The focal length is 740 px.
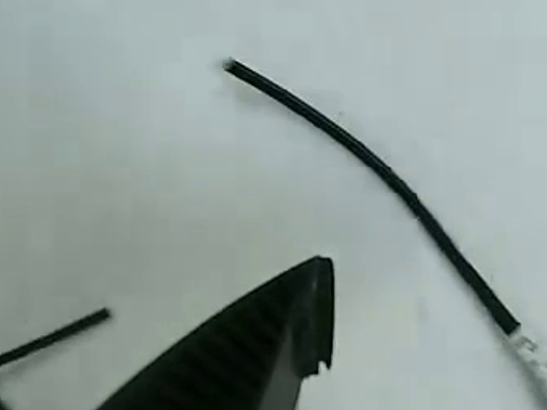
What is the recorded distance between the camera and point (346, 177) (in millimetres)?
244

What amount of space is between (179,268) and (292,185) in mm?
50

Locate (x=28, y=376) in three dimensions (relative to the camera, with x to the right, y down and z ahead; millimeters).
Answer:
(-88, 62, 283)

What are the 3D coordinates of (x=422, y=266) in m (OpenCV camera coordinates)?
(0.049, 0.021, 0.241)

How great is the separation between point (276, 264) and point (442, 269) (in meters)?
0.056

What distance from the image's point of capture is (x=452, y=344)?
9.51 inches

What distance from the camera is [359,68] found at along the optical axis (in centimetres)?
24.2

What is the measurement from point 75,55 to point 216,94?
0.182 feet

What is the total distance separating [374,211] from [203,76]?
74mm

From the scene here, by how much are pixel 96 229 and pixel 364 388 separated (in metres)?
0.109

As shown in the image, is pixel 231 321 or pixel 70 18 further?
pixel 70 18

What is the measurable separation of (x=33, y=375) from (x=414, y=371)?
13.9cm

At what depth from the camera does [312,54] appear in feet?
0.815

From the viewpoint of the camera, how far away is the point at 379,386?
0.249 metres

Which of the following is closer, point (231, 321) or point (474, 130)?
point (231, 321)

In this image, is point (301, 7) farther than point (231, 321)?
Yes

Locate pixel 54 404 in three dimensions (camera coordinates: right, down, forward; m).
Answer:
(-0.078, 0.072, 0.280)

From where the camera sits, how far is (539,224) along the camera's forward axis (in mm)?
227

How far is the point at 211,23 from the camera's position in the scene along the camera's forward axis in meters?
0.255

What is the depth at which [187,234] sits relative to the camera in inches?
10.20

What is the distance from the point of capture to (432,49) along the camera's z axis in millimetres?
236
